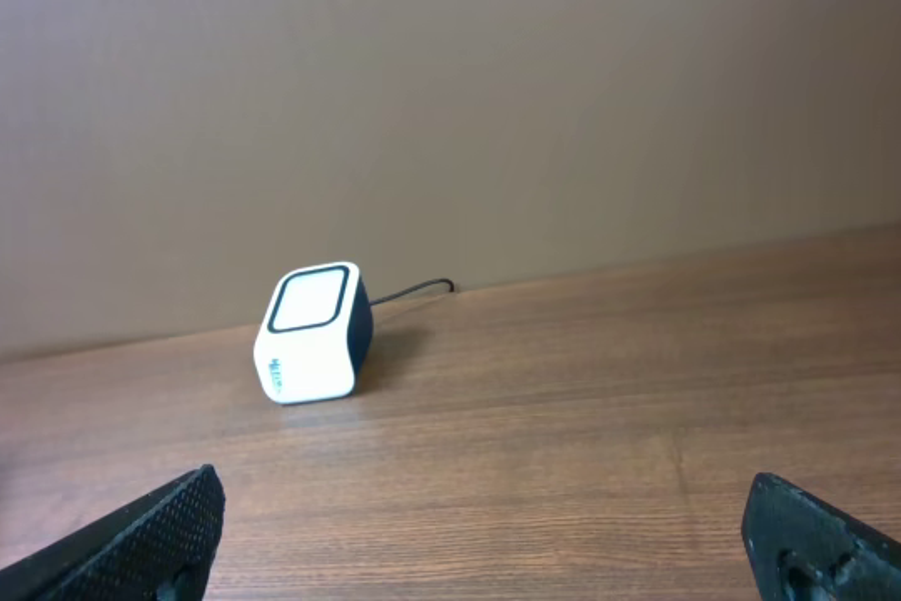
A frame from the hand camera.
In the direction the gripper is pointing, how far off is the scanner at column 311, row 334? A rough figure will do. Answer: 35 cm.
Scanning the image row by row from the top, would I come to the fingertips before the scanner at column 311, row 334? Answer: No.
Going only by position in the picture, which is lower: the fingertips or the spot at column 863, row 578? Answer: The spot at column 863, row 578.
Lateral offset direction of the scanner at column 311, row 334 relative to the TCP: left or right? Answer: Left.
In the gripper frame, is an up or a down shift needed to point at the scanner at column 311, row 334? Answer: Down.
